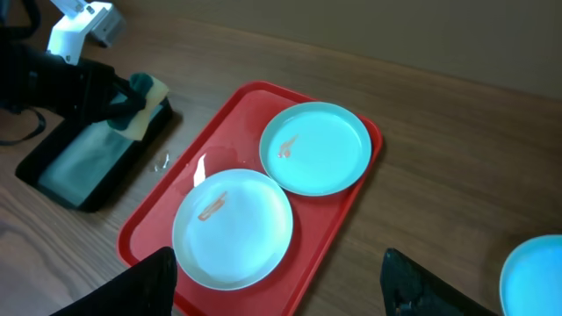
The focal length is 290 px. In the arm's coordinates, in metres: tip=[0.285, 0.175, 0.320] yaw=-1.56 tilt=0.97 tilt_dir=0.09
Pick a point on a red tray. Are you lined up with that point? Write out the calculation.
Red tray: at (226, 141)
Going straight down, the gripper lands at: (306, 310)
Error right in the picture ≈ -0.136 m
Error up in the picture ≈ 0.275 m
Picture right, in the arm's axes = (cos(yaw), sin(yaw)) = (cos(-1.56), sin(-1.56)) = (0.011, -1.000)
Picture up, in the arm's axes = (-sin(yaw), cos(yaw)) = (1.000, 0.011)
Move = error right × picture right + error up × picture up = -0.136 × (0.011, -1.000) + 0.275 × (1.000, 0.011) = (0.274, 0.139) m
New position = tip + move = (0.285, 0.175) + (0.274, 0.139) = (0.559, 0.314) m
Distance to move = √(0.274² + 0.139²) = 0.307 m
Lined up (within 0.02 m)? 0.307 ≥ 0.02, so no
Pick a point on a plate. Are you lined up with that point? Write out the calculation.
Plate: at (233, 222)
Going straight down, the gripper lands at: (306, 310)
Error right in the picture ≈ -0.109 m
Error up in the picture ≈ 0.120 m
Picture right, in the arm's axes = (cos(yaw), sin(yaw)) = (cos(-1.56), sin(-1.56)) = (0.011, -1.000)
Picture up, in the arm's axes = (-sin(yaw), cos(yaw)) = (1.000, 0.011)
Move = error right × picture right + error up × picture up = -0.109 × (0.011, -1.000) + 0.120 × (1.000, 0.011) = (0.119, 0.110) m
New position = tip + move = (0.285, 0.175) + (0.119, 0.110) = (0.404, 0.285) m
Distance to move = √(0.119² + 0.110²) = 0.162 m
Lined up (within 0.02 m)? 0.162 ≥ 0.02, so no
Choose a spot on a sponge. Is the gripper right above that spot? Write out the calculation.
Sponge: at (129, 125)
Going straight down, the gripper lands at: (306, 310)
Error right in the picture ≈ -0.220 m
Error up in the picture ≈ 0.205 m
Picture right, in the arm's axes = (cos(yaw), sin(yaw)) = (cos(-1.56), sin(-1.56)) = (0.011, -1.000)
Picture up, in the arm's axes = (-sin(yaw), cos(yaw)) = (1.000, 0.011)
Move = error right × picture right + error up × picture up = -0.220 × (0.011, -1.000) + 0.205 × (1.000, 0.011) = (0.203, 0.222) m
New position = tip + move = (0.285, 0.175) + (0.203, 0.222) = (0.488, 0.397) m
Distance to move = √(0.203² + 0.222²) = 0.301 m
Lined up (within 0.02 m)? 0.301 ≥ 0.02, so no
